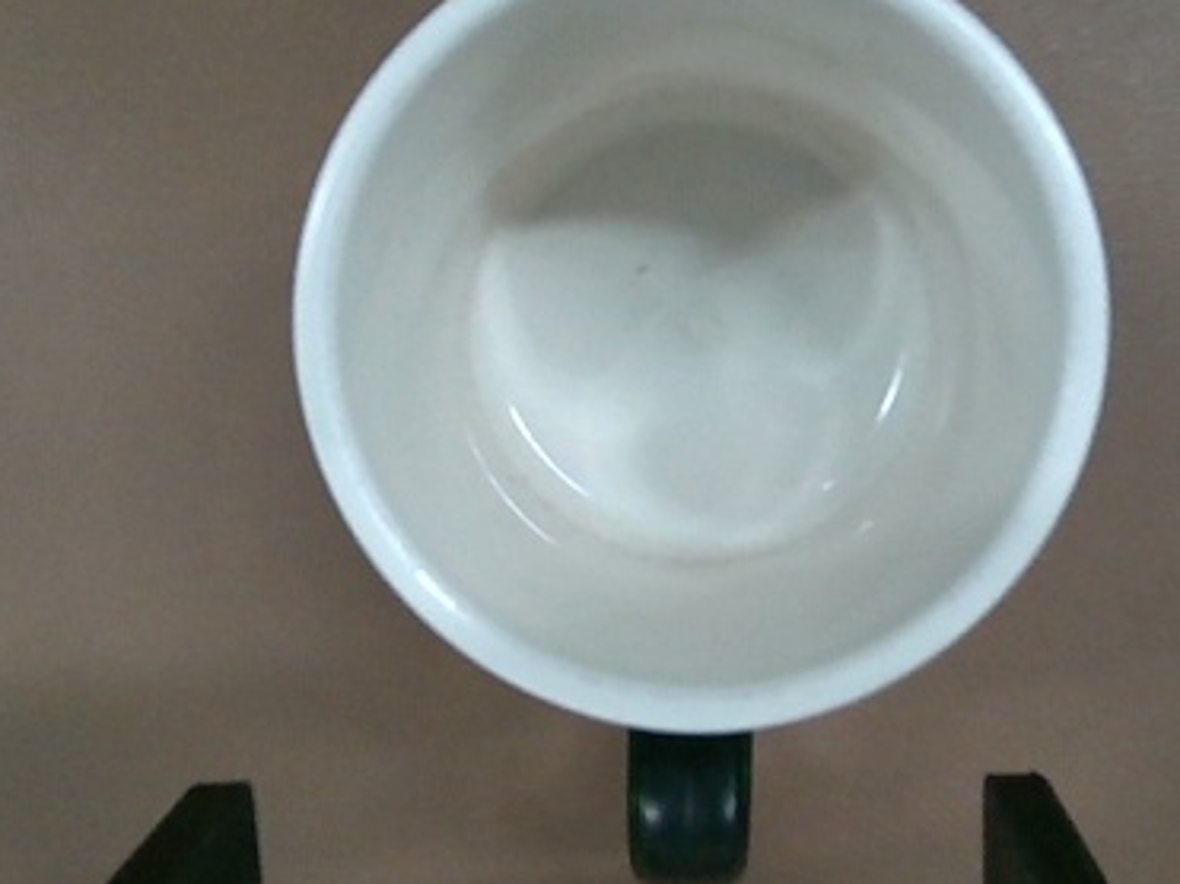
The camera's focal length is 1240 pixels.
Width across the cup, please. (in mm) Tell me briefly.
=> Roughly 113 millimetres.
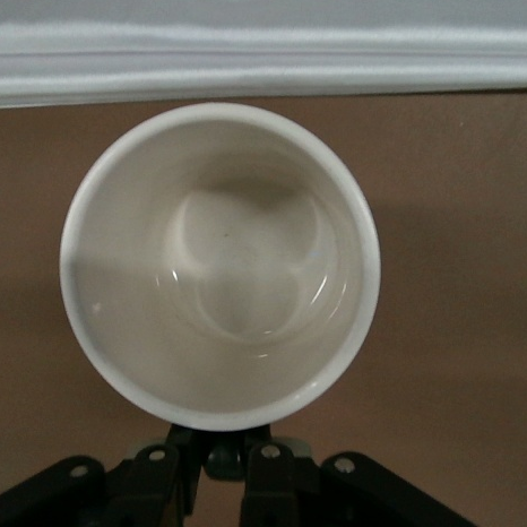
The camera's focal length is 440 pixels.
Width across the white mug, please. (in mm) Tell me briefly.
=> Roughly 100 millimetres.
